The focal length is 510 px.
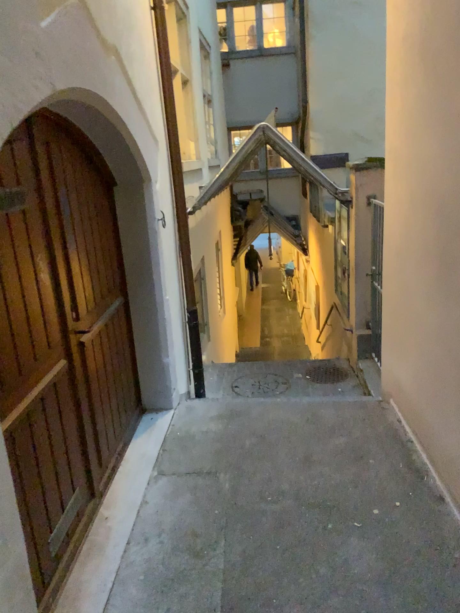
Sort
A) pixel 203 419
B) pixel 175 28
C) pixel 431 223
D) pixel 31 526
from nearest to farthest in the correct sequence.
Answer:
pixel 31 526 < pixel 431 223 < pixel 203 419 < pixel 175 28

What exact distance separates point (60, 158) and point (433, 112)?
76.9 inches

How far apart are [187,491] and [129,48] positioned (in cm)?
266

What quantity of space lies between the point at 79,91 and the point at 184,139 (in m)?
2.72

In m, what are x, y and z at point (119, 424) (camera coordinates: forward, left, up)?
(3.49, 0.75, -0.85)

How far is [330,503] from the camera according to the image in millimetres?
2801

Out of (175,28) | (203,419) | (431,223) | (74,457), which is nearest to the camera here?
(74,457)

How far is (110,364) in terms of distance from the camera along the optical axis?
10.8 ft

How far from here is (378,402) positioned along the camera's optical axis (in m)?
4.03

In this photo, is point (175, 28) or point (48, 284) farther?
point (175, 28)

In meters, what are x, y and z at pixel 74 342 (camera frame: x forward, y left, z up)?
(2.62, 0.80, -0.22)

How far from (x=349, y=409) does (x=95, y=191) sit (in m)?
2.46

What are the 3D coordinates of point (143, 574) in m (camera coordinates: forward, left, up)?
(2.36, 0.40, -1.28)

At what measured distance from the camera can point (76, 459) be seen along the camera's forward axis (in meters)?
2.59

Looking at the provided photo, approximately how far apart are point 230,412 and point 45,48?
2.95 meters

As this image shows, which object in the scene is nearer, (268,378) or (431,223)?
(431,223)

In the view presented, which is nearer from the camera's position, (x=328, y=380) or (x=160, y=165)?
(x=160, y=165)

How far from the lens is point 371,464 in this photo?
3.14 meters

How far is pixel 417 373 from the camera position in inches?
126

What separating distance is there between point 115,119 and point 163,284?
148 centimetres

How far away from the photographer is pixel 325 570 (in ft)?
7.70

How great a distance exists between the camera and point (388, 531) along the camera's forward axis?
256 cm

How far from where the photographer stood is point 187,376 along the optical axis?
14.0 ft
